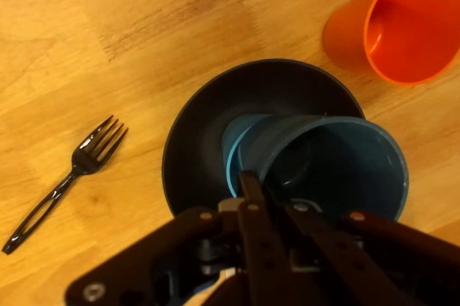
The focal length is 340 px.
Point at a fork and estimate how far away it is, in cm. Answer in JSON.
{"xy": [76, 171], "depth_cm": 31.4}
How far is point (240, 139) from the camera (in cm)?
23.2
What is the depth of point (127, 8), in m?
0.288
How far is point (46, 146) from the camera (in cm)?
31.6
